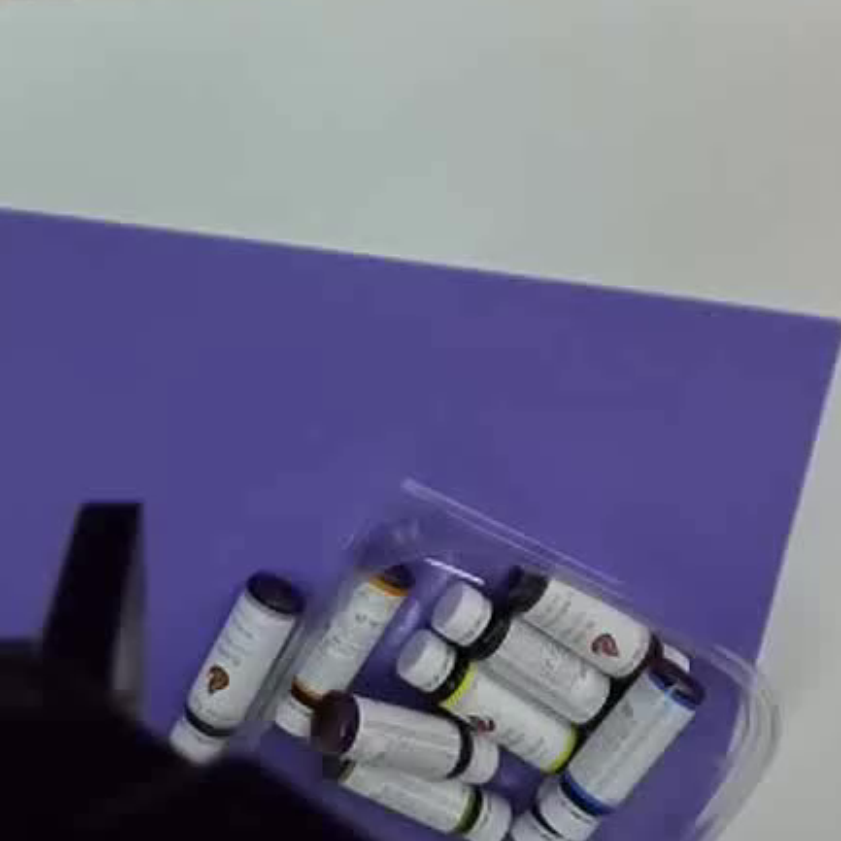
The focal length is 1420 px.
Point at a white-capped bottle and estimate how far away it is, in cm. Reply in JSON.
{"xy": [470, 698], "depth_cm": 55.5}
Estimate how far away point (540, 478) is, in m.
0.550
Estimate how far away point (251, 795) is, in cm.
9.5
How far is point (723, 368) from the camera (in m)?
0.538
